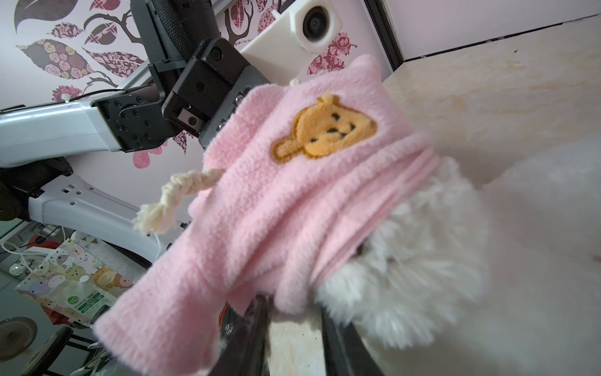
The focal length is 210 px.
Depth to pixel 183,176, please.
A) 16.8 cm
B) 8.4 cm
B) 8.4 cm
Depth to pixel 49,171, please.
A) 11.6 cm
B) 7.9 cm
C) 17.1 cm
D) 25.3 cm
D) 25.3 cm
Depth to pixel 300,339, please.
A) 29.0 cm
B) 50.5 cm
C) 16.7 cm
A) 29.0 cm
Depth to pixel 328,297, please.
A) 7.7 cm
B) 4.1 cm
A) 7.7 cm
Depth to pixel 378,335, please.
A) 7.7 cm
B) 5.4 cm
A) 7.7 cm
